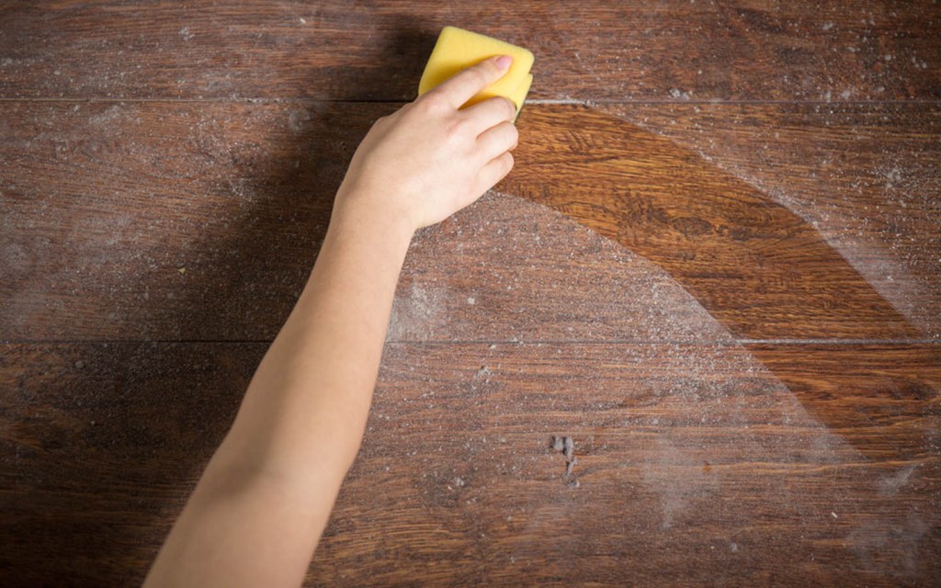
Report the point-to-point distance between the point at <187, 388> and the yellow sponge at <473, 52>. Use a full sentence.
The estimated distance from the yellow sponge at <473, 52> to the point at <187, 388> is 32 cm.
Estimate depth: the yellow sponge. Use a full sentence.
From the lens, the yellow sponge is about 61 cm away.
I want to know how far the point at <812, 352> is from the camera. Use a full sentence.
The z-distance from the camera to the point at <812, 352> is 61 cm.
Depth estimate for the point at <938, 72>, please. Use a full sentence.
The camera is separated from the point at <938, 72> by 65 cm.
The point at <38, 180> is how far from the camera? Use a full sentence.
The distance between the camera and the point at <38, 180> comes out to 63 cm.
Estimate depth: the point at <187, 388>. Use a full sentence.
The distance between the lens and the point at <187, 388> is 60 cm.
